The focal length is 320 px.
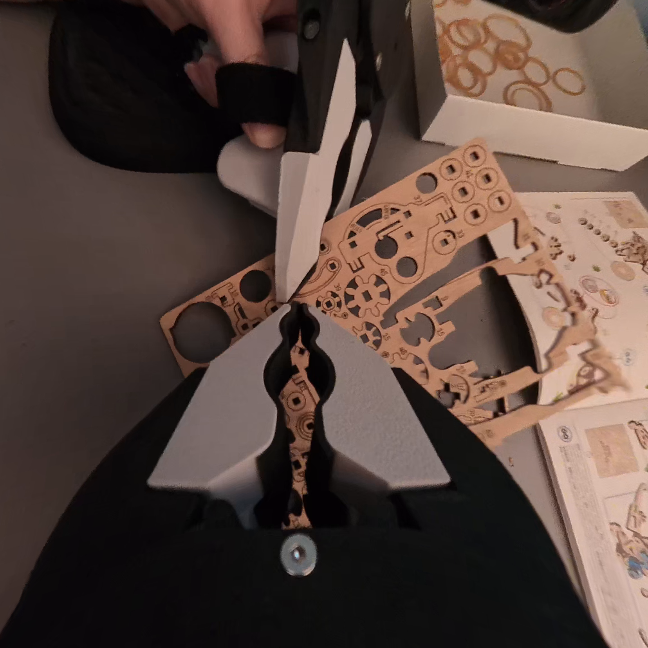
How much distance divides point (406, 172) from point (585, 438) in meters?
0.197

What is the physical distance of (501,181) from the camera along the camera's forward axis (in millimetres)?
156

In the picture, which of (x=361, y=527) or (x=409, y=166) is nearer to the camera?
(x=361, y=527)

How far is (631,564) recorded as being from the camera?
0.175 metres

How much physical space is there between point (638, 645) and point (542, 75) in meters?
0.383

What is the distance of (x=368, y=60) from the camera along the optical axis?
5.58 inches

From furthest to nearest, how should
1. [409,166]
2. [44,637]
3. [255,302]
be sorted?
1. [409,166]
2. [255,302]
3. [44,637]

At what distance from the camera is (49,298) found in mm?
151

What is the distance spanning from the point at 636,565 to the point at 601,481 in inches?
1.68

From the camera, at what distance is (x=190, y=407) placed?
3.11 inches

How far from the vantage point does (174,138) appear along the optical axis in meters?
0.174

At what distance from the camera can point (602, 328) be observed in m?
0.199

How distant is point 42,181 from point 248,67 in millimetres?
134

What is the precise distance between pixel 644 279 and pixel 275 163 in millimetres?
245

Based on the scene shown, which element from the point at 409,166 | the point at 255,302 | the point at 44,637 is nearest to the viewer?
the point at 44,637

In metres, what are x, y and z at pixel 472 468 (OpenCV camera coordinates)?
(0.031, 0.031, 0.068)

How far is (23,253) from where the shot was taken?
0.154 m

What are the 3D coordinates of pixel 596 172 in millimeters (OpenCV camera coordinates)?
(207, -115, 263)

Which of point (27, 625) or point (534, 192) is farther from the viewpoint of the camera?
point (534, 192)

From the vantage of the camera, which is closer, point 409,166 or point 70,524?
point 70,524

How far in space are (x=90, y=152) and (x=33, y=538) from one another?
0.637ft

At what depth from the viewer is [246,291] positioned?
0.169 metres

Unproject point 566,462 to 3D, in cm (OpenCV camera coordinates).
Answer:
(13.4, 7.9, 18.4)
